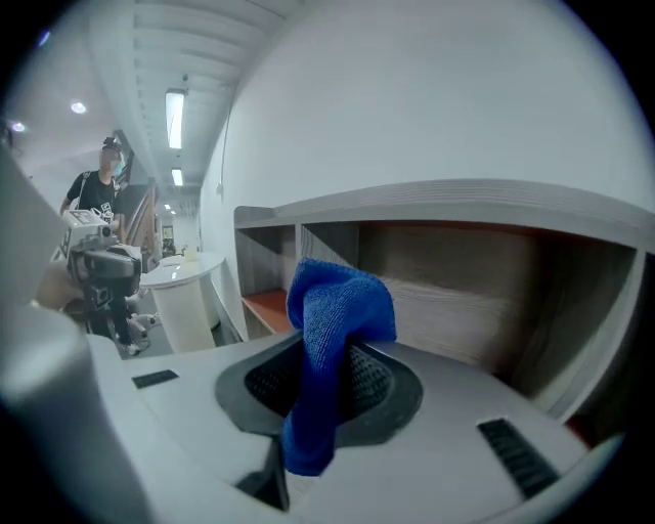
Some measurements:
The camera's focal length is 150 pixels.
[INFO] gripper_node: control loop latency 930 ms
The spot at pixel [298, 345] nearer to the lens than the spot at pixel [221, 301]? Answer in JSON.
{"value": true}
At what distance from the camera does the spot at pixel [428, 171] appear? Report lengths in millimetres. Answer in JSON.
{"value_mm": 179}
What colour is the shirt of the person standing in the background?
Black
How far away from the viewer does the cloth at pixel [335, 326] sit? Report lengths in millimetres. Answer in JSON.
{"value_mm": 86}
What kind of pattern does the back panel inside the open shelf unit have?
A wood grain pattern
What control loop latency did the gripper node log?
The gripper node logged a control loop latency of 930 ms.
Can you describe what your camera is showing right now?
A blue cloth is held up close in front of a dark grey gripper, with an open wood-grain shelf unit against a white wall behind it. On the left, a person in a cap and face mask stands near some robotic equipment and a white counter. Bright ceiling lights run along the room towards the back.
